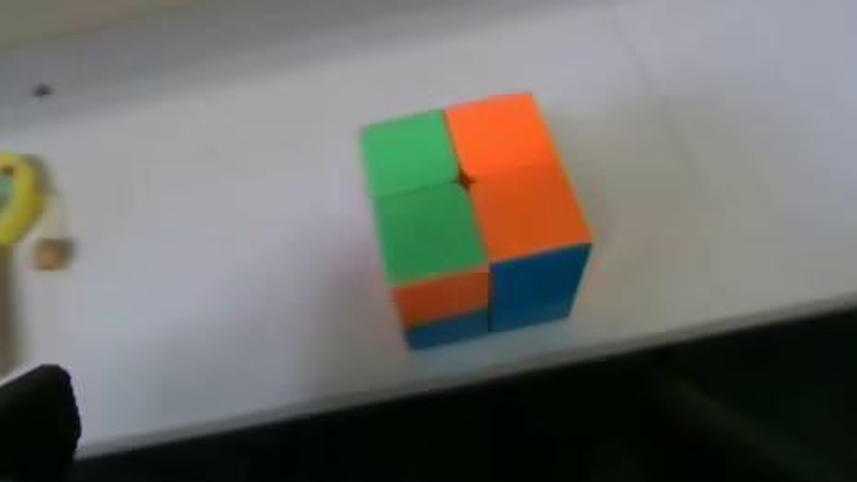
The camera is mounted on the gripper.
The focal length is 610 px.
The coloured block at pixel [409, 154] is approximately 2.5 centimetres in width.
The distance between the lens and the coloured block at pixel [409, 154] is 17.0 centimetres.
